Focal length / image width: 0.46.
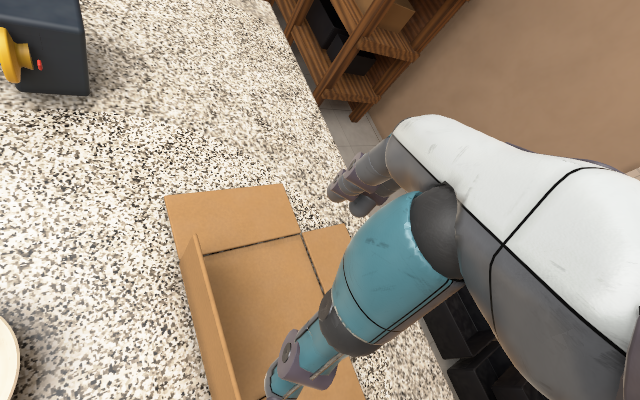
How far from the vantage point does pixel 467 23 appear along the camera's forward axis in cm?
206.4

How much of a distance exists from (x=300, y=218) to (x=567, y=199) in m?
0.56

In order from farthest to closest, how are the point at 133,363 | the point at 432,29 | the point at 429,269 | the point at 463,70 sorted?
the point at 463,70 → the point at 432,29 → the point at 133,363 → the point at 429,269

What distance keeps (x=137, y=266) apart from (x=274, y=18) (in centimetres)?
80.4

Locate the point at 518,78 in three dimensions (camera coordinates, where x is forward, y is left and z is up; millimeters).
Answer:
(1870, -1216, 744)

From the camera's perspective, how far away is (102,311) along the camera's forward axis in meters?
0.39

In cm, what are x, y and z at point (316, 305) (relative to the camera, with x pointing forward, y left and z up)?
(53.4, 0.6, -18.4)

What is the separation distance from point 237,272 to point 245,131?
30.6 cm

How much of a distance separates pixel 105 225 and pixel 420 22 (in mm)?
2244

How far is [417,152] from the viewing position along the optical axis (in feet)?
0.39

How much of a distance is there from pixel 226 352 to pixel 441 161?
1.065ft

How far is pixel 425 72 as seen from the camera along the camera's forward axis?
2350 millimetres

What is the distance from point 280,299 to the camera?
507 millimetres

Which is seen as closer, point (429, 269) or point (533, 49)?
point (429, 269)

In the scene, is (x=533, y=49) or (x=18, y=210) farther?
(x=533, y=49)

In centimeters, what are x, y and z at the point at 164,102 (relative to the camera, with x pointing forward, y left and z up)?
(58.1, 29.6, 18.5)

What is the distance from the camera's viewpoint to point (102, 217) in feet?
1.44

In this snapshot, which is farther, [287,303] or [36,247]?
[287,303]

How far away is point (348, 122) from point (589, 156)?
5.290ft

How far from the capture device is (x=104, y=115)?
51.0 centimetres

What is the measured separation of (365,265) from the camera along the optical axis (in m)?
0.10

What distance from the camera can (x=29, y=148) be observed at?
0.43m

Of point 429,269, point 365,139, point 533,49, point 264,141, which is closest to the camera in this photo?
point 429,269
